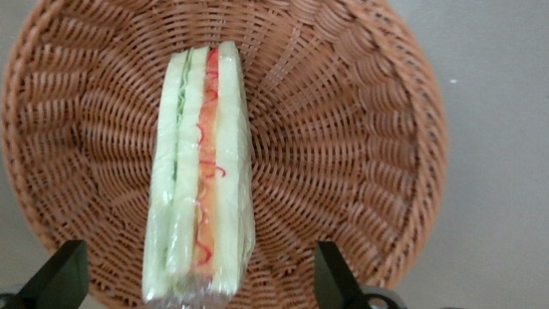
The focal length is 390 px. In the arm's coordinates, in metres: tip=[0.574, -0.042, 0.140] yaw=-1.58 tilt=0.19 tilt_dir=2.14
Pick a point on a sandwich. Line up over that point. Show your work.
Sandwich: pixel (201, 188)
Spot straight below the gripper: (220, 206)
Error right in the picture ≈ -0.010 m
Error up in the picture ≈ 0.007 m
Picture right, in the arm's axes = (cos(yaw), sin(yaw)) = (cos(-1.58), sin(-1.58)) = (-0.009, -1.000)
Picture up, in the arm's axes = (-sin(yaw), cos(yaw)) = (1.000, -0.009)
Move = error right × picture right + error up × picture up = -0.010 × (-0.009, -1.000) + 0.007 × (1.000, -0.009) = (0.007, 0.010) m
Target = tip + move = (0.574, -0.042) + (0.007, 0.010) = (0.581, -0.032) m
Length of the move = √(0.007² + 0.010²) = 0.012 m
Already lined up (within 0.02 m)? 0.012 < 0.02, so yes
